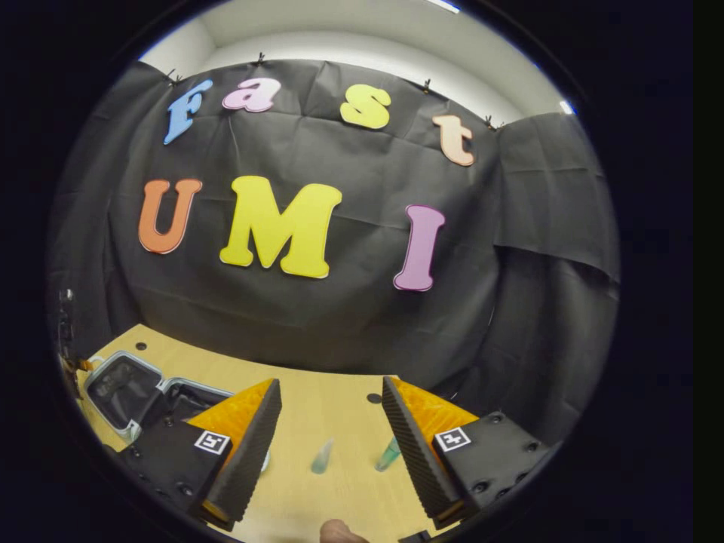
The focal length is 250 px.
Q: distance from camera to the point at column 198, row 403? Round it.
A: 0.39 m, roughly.
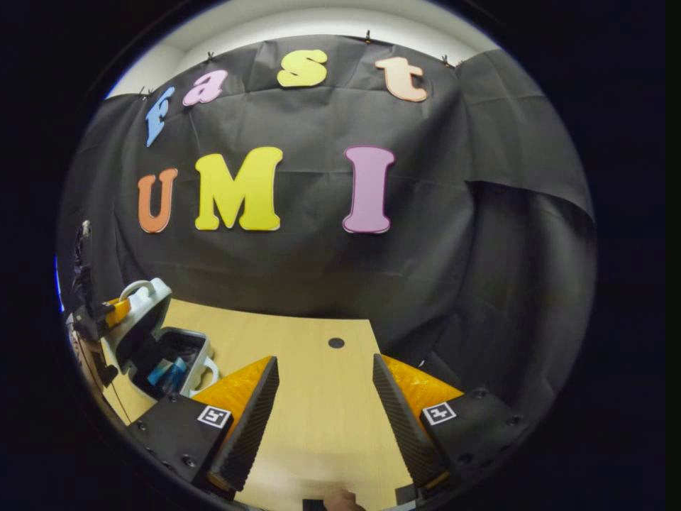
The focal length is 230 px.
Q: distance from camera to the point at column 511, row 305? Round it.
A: 0.60 m, roughly.
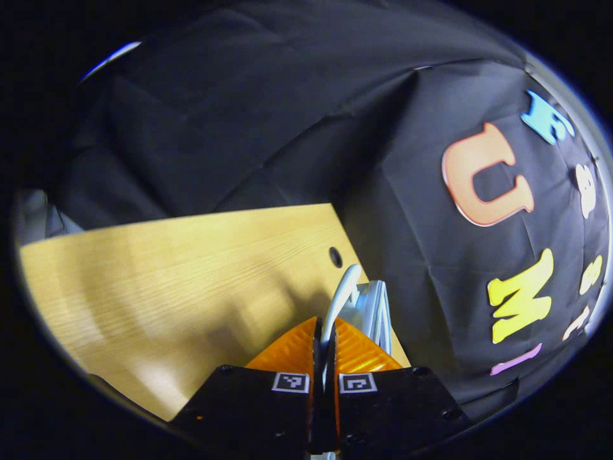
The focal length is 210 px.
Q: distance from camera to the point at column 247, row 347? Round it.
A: 0.17 m, roughly.
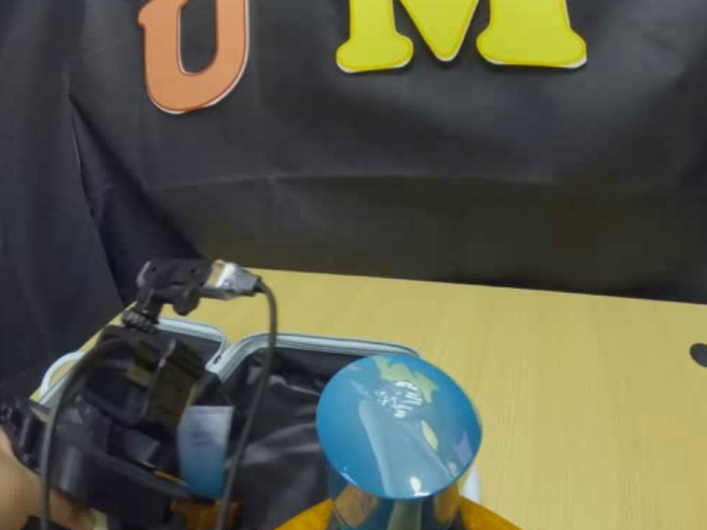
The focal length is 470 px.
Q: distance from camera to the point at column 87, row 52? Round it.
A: 0.82 m, roughly.
